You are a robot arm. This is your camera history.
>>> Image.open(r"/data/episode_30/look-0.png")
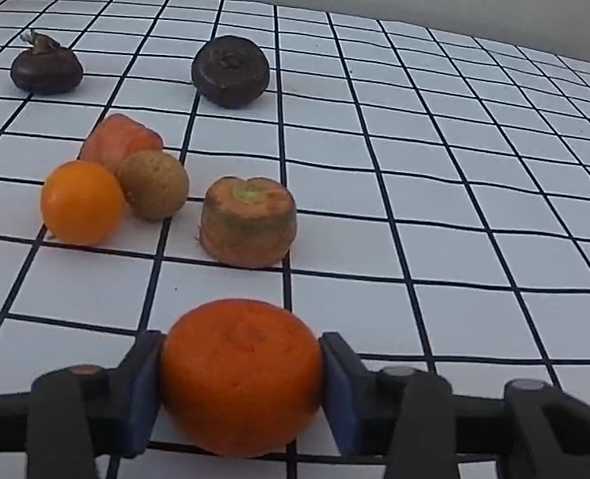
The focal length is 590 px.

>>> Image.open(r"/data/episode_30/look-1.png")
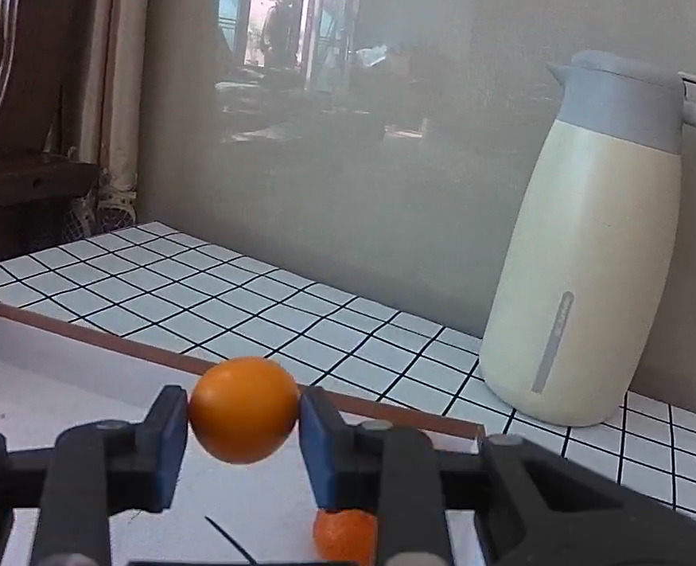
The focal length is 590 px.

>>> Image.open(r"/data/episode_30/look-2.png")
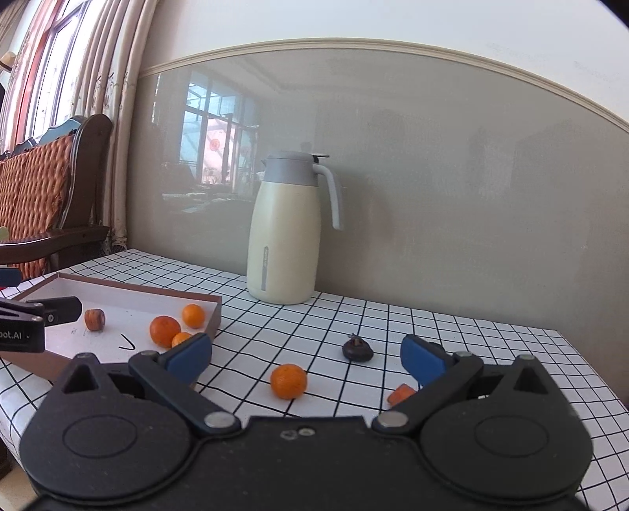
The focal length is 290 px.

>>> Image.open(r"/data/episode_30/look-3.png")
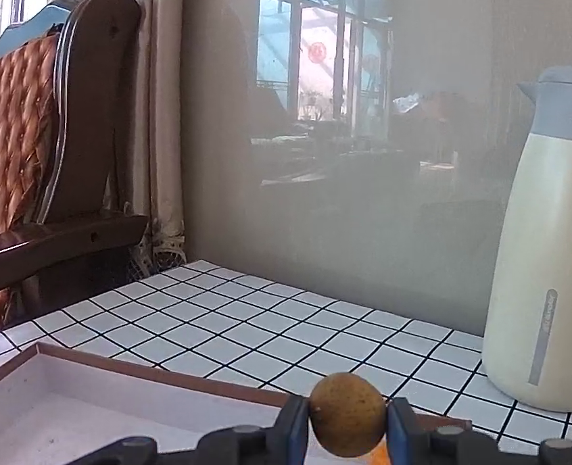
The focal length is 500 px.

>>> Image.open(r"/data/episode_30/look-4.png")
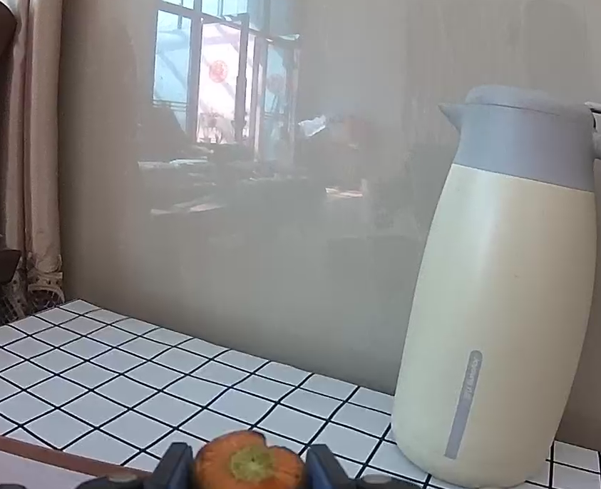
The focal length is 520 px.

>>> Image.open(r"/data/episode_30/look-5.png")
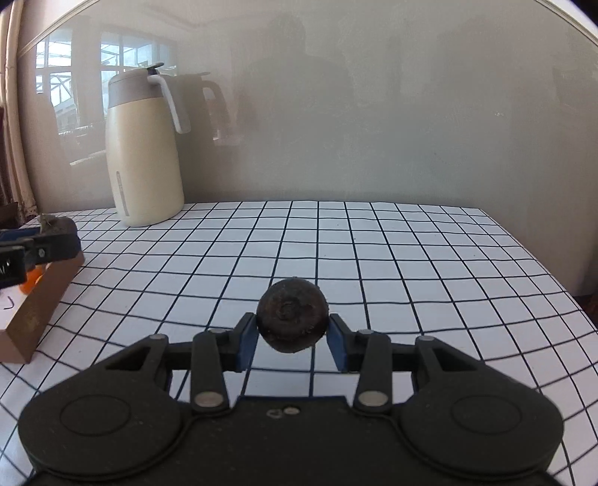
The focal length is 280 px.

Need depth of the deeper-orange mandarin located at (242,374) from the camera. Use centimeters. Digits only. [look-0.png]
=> 12.0
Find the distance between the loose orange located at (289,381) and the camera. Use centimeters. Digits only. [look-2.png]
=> 28.6
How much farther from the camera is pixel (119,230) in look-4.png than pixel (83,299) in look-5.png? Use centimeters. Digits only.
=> 37.6
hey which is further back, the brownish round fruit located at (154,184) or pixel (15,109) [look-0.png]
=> pixel (15,109)
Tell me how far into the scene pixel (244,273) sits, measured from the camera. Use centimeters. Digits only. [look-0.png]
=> 21.6
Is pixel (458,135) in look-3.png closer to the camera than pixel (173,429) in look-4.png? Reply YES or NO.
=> NO.
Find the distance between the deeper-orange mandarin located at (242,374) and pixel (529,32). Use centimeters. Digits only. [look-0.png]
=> 55.6
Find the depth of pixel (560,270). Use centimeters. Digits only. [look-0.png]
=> 24.7
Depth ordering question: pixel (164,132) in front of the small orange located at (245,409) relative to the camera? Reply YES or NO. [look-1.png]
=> NO.
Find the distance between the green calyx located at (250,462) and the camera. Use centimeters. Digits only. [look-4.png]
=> 12.1
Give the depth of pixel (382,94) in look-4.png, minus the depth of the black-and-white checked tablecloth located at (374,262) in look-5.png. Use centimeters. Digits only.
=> 15.8
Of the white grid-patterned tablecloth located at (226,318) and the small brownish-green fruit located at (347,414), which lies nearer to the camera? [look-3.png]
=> small brownish-green fruit
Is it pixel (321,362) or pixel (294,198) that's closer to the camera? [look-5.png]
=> pixel (321,362)
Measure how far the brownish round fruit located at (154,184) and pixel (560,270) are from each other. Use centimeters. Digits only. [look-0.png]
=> 17.8
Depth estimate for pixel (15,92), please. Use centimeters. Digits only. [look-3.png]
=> 71.3
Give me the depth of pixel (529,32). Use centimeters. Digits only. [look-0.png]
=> 55.2
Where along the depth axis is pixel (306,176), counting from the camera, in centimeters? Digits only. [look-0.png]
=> 27.9
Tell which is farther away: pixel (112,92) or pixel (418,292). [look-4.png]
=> pixel (112,92)
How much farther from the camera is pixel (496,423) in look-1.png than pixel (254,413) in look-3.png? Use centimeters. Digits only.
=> 11.3
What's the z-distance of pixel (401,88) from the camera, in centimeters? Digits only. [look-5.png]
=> 40.8
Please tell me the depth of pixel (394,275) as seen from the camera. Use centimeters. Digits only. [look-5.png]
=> 29.5
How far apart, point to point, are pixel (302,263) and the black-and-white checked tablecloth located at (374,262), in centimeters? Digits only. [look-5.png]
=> 8.5
